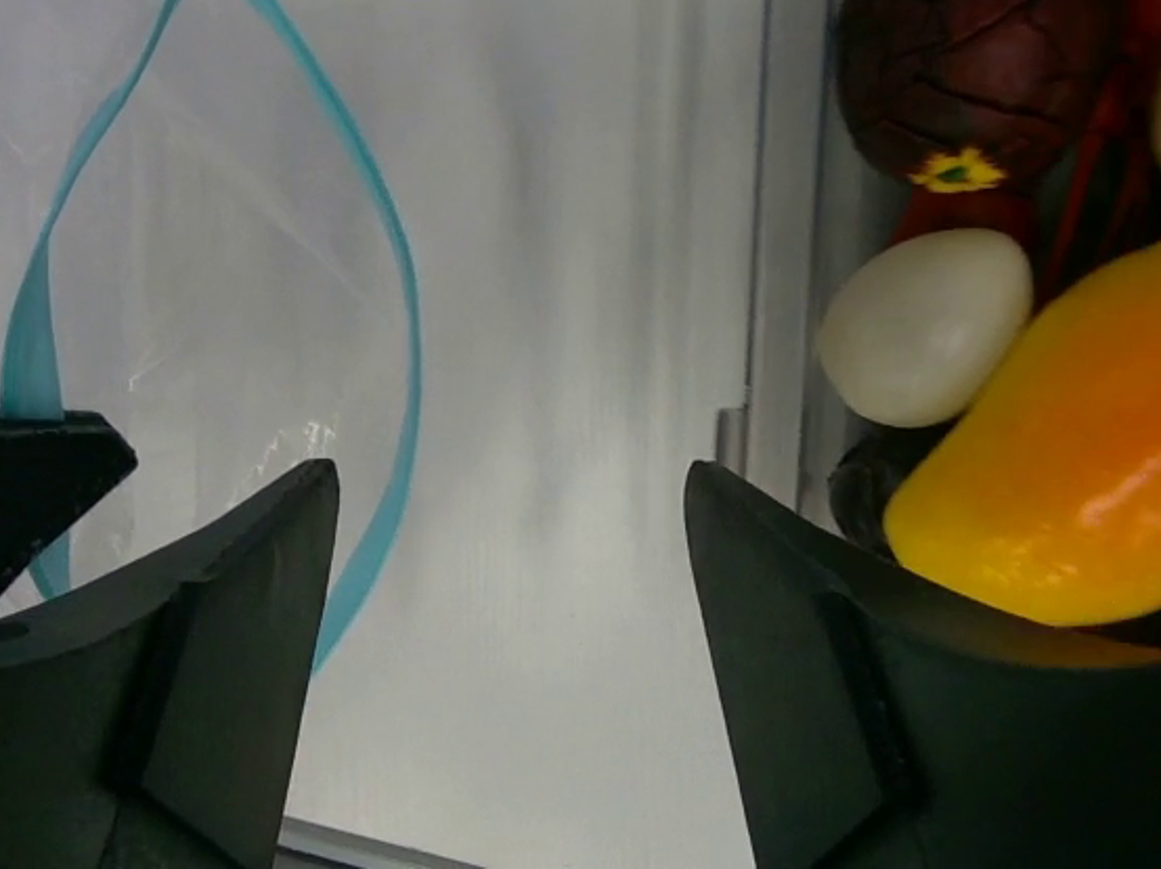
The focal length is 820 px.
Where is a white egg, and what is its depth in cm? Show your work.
Location: (923, 325)
Opposite edges: (855, 411), (991, 230)
Size in the image = √((991 - 855)² + (411 - 230)²) = 226 px
Actual size ≈ 5.8 cm
Depth = focal length × actual size / size in the image = 820 × 5.8 / 226 = 21.0 cm
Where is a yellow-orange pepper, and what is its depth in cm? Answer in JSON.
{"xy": [1055, 472], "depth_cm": 18.4}
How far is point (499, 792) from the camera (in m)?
0.360
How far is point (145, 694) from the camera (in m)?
0.074
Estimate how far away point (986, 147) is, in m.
0.190
